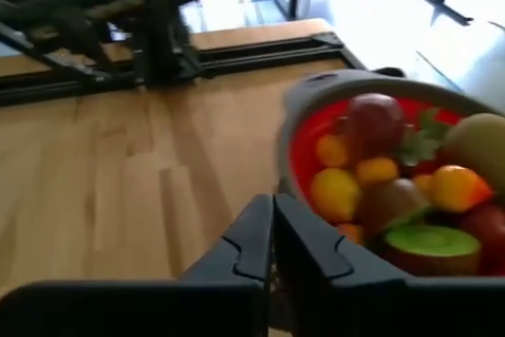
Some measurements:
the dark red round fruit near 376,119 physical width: 42 millimetres.
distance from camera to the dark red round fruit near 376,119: 248 millimetres.
